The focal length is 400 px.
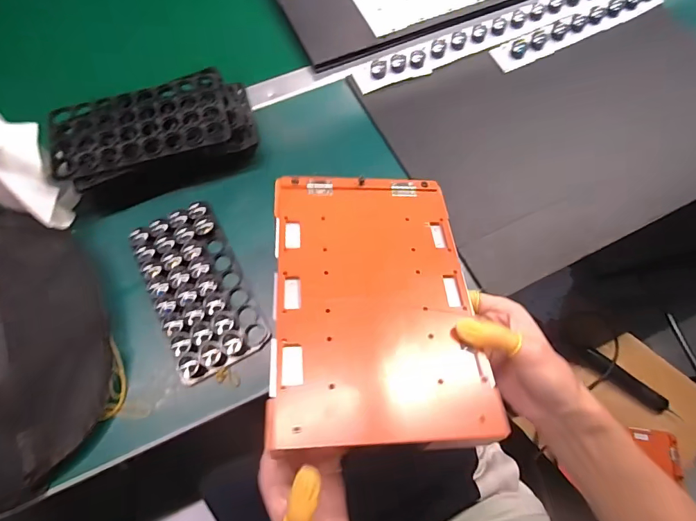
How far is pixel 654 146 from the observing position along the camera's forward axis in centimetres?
52.0

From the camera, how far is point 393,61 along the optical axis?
546mm

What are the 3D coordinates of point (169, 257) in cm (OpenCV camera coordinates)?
(-20.0, -0.3, 45.0)

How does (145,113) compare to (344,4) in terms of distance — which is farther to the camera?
(344,4)

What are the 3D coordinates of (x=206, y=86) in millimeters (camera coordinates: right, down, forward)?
(-168, -205, 476)

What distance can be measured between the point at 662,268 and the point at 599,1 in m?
0.818

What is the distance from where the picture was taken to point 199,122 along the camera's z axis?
0.460 meters

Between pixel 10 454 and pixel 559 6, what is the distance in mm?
861

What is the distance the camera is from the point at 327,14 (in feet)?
1.920

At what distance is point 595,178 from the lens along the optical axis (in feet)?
1.902

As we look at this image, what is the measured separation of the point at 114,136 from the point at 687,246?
4.225 feet

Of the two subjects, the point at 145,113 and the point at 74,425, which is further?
the point at 145,113

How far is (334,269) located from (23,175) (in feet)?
1.083

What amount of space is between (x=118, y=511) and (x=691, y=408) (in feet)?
3.693

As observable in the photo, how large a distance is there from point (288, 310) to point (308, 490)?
0.413 ft

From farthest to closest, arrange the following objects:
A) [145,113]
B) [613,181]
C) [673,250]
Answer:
[673,250], [613,181], [145,113]

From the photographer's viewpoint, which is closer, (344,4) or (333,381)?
(333,381)

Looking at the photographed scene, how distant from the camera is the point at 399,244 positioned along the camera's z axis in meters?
0.366

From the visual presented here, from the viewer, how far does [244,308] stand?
0.445 m

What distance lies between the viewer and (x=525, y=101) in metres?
0.656

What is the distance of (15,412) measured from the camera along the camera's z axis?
384 mm

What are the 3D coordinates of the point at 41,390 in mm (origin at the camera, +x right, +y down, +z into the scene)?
(-303, 128, 397)

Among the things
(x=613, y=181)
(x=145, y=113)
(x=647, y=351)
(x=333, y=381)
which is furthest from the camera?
(x=647, y=351)
